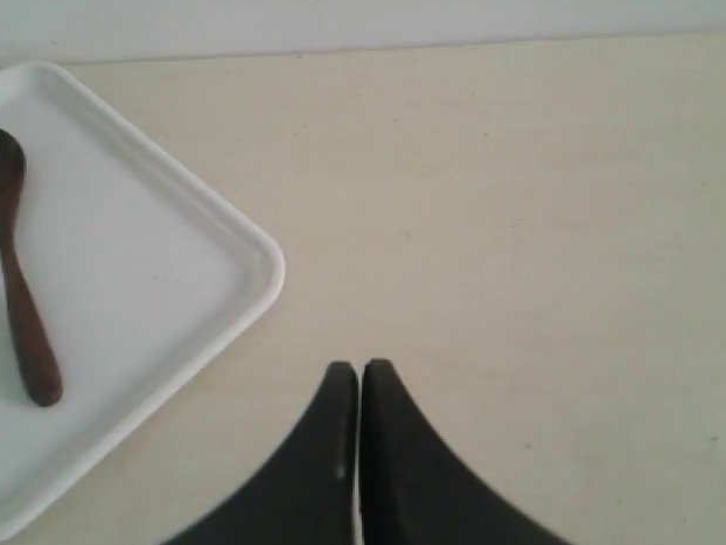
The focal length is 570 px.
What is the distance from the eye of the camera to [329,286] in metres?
0.309

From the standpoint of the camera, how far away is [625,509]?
0.251 metres

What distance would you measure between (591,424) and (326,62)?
0.930ft

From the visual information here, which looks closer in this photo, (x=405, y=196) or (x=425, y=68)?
(x=405, y=196)

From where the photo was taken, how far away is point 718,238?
1.056 ft

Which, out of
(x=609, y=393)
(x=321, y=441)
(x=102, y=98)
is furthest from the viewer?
(x=102, y=98)

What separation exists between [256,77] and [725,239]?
30.5cm

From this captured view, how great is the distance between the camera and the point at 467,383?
0.281 metres

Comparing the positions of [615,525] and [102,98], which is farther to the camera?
[102,98]

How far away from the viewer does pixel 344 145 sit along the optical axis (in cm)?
35.9

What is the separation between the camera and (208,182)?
0.343 m

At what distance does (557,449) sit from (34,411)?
242 millimetres

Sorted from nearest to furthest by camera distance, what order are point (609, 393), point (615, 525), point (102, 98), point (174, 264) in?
point (615, 525), point (609, 393), point (174, 264), point (102, 98)

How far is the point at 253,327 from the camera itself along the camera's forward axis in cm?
29.7

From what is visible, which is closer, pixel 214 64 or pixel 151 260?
pixel 151 260

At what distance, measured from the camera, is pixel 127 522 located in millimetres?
252

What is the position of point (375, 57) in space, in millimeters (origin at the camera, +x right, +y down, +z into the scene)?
(9, -151, 399)

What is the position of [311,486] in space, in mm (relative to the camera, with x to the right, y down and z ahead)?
(-7, 27, 74)

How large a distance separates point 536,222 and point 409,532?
0.286 meters

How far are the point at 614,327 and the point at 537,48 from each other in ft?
0.707

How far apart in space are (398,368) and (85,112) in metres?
0.262

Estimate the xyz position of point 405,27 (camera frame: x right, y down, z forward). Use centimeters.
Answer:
(3.0, -17.1, 39.7)

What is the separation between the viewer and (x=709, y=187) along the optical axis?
340 mm
